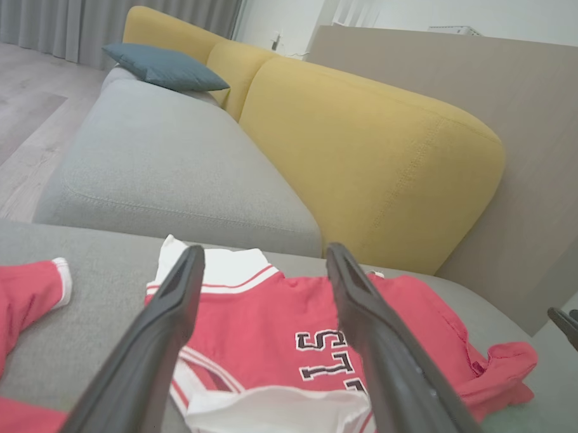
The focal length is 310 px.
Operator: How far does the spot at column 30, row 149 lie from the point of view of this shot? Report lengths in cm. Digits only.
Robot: 115.4
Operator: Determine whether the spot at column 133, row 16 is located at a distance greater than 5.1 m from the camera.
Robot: no
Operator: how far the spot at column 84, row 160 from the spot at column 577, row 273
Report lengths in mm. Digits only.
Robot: 1073
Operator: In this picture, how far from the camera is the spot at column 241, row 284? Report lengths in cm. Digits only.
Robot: 34.9
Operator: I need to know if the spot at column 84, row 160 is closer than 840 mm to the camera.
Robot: yes
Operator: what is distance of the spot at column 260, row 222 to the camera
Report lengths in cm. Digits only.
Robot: 62.4
